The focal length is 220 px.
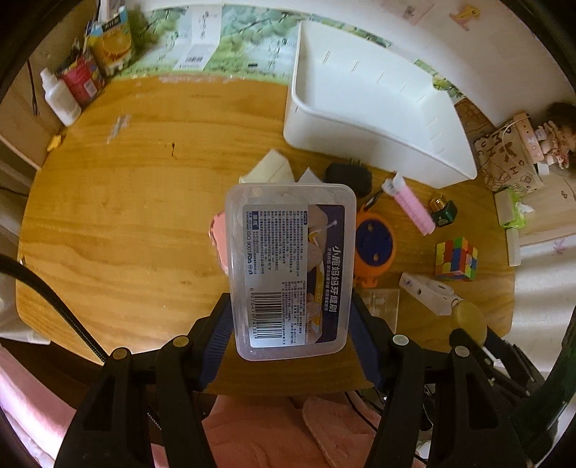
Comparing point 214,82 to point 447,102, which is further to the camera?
point 447,102

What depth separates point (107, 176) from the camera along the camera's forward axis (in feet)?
0.678

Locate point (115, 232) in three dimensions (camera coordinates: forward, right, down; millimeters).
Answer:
(202, -202, -10)

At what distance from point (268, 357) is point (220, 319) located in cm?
3.1

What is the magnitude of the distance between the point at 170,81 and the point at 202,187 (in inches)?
8.30

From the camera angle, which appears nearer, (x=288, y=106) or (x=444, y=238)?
(x=288, y=106)

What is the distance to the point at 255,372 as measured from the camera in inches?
8.47

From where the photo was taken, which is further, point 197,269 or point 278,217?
point 197,269

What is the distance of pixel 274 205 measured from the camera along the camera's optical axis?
0.087 metres

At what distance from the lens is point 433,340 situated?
10.94 inches

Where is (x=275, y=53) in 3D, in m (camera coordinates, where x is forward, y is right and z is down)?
(0.298, -0.024, -0.342)

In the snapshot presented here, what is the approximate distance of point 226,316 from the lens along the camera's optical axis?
9.6 centimetres

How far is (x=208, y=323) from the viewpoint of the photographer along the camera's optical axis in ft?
0.281

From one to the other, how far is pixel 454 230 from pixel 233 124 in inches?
16.01

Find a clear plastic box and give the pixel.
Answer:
(290, 266)

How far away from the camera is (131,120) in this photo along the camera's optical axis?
22.4 cm

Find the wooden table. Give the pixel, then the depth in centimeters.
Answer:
(126, 216), 20.8 centimeters

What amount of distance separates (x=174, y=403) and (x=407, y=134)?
17.68 inches

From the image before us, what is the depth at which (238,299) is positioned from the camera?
9.2 cm
